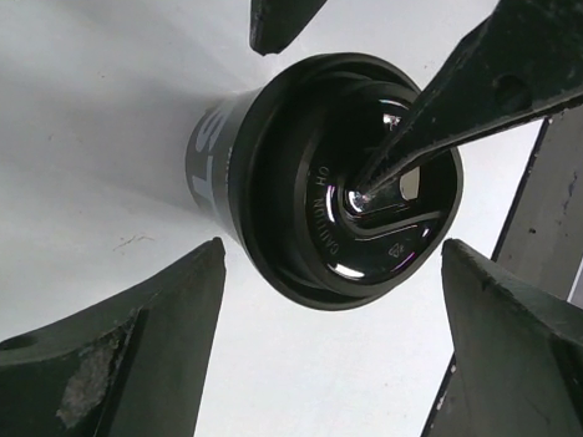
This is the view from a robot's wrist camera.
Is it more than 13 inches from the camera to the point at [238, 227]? no
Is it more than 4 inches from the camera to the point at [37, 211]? yes
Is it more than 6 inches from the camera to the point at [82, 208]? yes
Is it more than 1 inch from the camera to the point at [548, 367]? yes
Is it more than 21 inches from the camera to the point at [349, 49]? no
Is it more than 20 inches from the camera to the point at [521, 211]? no
